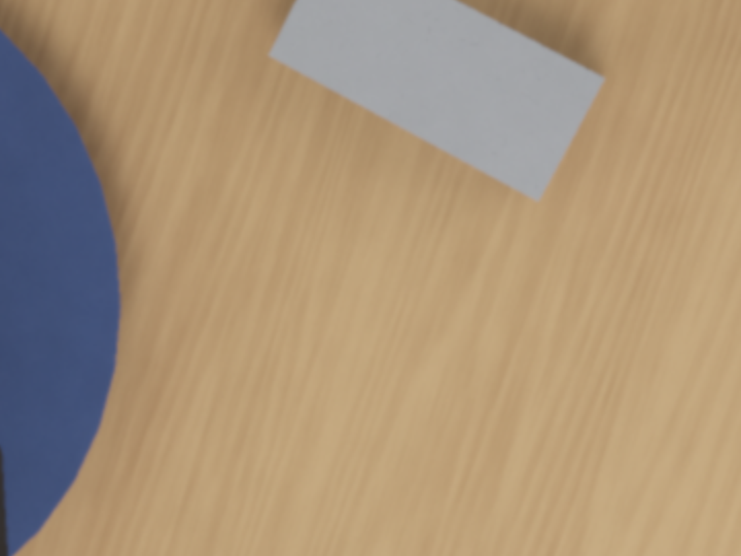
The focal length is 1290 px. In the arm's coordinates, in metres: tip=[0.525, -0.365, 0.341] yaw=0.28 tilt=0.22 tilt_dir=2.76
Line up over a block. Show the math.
Block: pixel (437, 66)
Going straight down, the gripper lands at: (562, 217)
Gap right in the image ≈ -0.035 m
Gap up in the image ≈ 0.045 m
Image right, in the arm's axes = (cos(yaw), sin(yaw)) = (cos(0.28), sin(0.28)) = (0.961, 0.276)
Image up, in the arm's axes = (-sin(yaw), cos(yaw)) = (-0.276, 0.961)
Move = gap right × image right + gap up × image up = -0.035 × (0.961, 0.276) + 0.045 × (-0.276, 0.961) = (-0.046, 0.034) m
New position = tip + move = (0.525, -0.365) + (-0.046, 0.034) = (0.479, -0.331) m
Length of the move = √((-0.046)² + 0.034²) = 0.057 m
Lined up already (within 0.02 m)? 0.057 ≥ 0.02, so no
